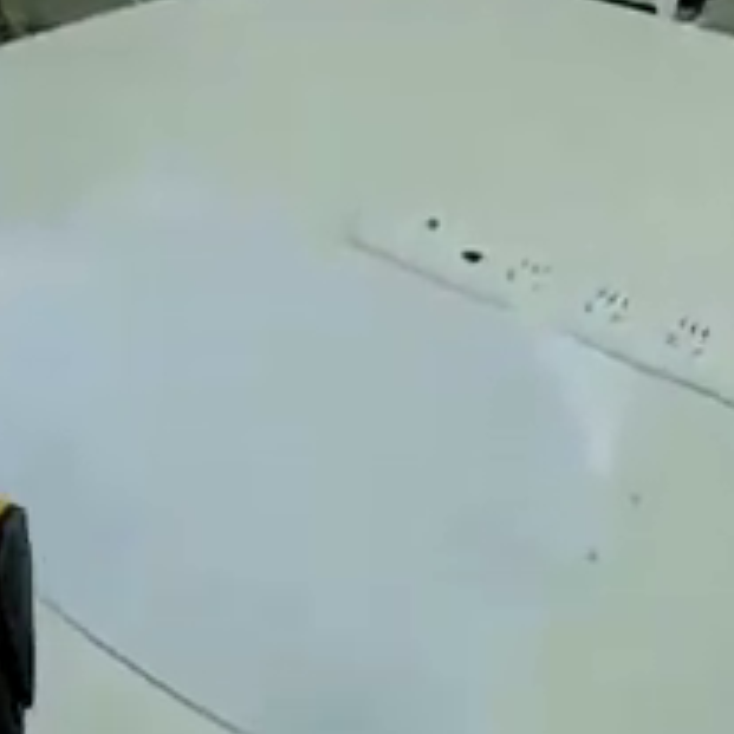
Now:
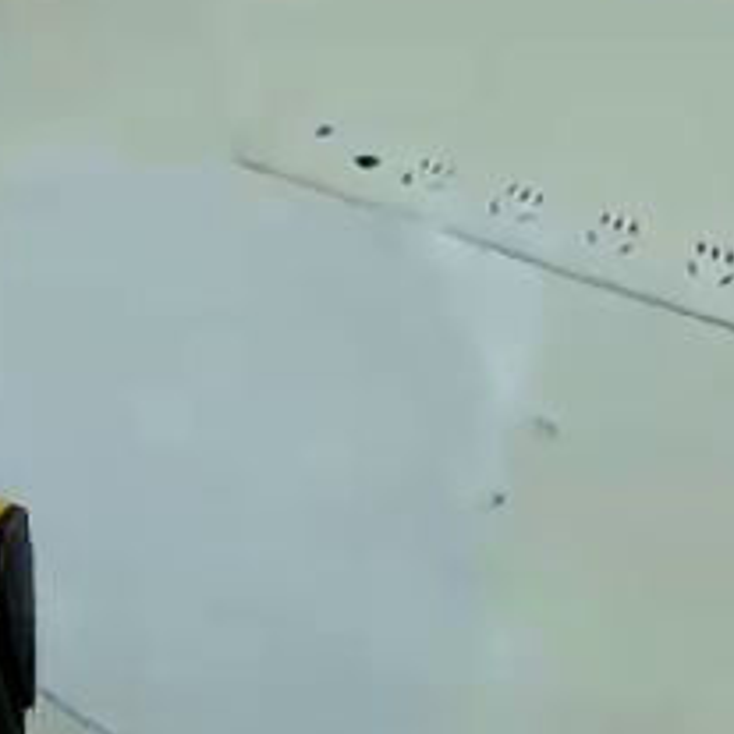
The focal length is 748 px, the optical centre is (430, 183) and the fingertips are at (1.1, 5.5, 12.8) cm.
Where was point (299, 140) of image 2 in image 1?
[409, 229]
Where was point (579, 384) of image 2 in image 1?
[658, 466]
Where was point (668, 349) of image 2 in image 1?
[730, 441]
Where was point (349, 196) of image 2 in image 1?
[449, 284]
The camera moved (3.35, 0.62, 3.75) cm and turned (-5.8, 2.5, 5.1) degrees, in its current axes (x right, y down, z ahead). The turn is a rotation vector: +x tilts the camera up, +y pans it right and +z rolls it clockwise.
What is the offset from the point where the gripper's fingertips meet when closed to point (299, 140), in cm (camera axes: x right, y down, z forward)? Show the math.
In image 1: (409, 229)
Lens distortion: small
Without the rotation = (409, 229) rotated by (5.8, -2.5, -5.1) degrees = (377, 156)
Shift in x = 377 - 299 = 78 px
Pixels from centre = 377 - 430 = -53 px
Depth = (focal length × move right - pixels from centre × move ahead) / shift = (748 × 3.35 - (-53) × 3.75) / 78 = (2505.8 - (-198.75)) / 78 = 2704.55 / 78 = 34.7 cm
Right of the camera ≈ -6.2 cm
Down from the camera ≈ -2.1 cm
Offset = (right, down, depth) - fingertips = (-6.2, -2.1, 34.7) - (1.1, 5.5, 12.8) = (-7.3, -7.6, 21.9) cm
Would closing now pinch that exact spot? no
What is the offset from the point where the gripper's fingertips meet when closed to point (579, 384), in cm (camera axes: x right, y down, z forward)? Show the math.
In image 1: (658, 466)
Lens distortion: too large to triangulate
Depth by eye ≈ 23.4 cm
Right of the camera ≈ 4.8 cm
Down from the camera ≈ 6.5 cm
Offset = (right, down, depth) - fingertips = (4.8, 6.5, 23.4) - (1.1, 5.5, 12.8) = (3.7, 1.0, 10.6) cm
Would closing now pinch that exact spot? no
